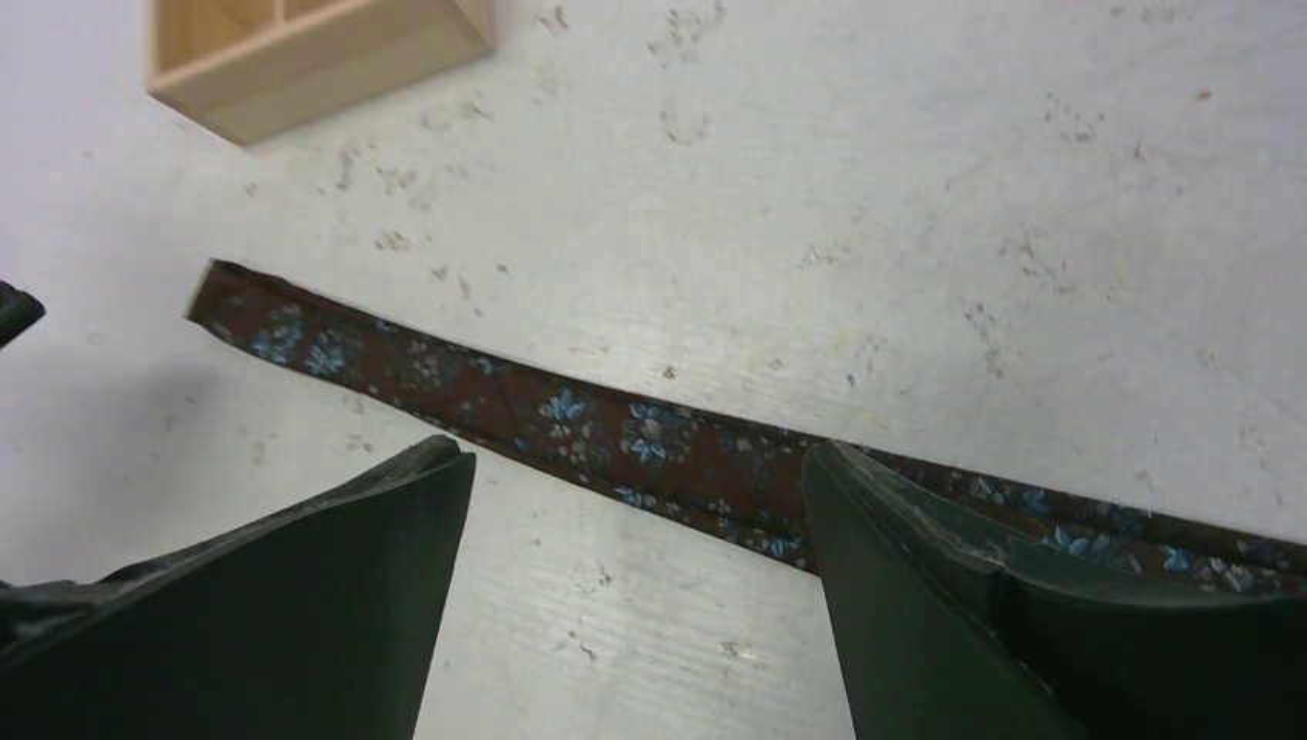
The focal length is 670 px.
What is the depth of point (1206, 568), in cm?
20.8
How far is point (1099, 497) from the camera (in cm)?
22.5
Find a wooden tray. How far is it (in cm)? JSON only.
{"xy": [261, 62], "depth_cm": 31.1}
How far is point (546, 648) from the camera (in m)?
0.269
